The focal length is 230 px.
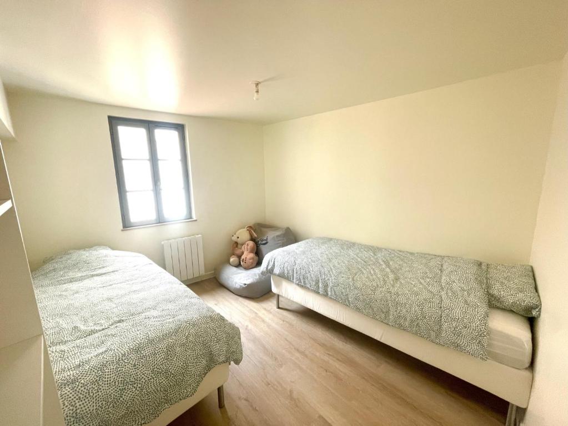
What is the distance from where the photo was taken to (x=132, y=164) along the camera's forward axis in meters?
2.85

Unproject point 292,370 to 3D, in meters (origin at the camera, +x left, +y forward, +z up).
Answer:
(-0.07, 1.86, -1.27)

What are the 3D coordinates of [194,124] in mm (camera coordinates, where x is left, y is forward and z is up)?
(1233, 3196, 1226)

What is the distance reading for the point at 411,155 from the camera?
2.40 meters

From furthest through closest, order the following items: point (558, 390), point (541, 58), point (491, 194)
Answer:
point (491, 194), point (541, 58), point (558, 390)

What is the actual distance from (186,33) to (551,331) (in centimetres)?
243

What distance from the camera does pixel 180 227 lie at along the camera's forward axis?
3.22 metres

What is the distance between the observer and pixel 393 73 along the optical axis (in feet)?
5.99

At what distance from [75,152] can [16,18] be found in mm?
1639

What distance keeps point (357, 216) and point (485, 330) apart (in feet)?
5.57

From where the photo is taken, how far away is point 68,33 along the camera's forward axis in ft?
4.05

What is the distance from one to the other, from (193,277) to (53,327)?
205 cm

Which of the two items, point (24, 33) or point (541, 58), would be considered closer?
point (24, 33)

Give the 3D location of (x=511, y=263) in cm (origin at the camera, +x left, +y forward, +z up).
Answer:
(-194, 196, -43)

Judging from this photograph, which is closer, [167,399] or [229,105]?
[167,399]

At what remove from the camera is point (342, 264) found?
2241mm

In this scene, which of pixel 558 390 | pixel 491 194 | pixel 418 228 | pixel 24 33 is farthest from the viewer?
pixel 418 228

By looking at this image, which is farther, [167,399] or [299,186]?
[299,186]

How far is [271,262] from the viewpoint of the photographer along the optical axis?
262 cm

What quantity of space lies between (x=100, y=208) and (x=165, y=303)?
177 centimetres

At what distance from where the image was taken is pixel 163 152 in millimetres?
3078

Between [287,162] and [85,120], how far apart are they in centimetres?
248

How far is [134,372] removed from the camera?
1.10m
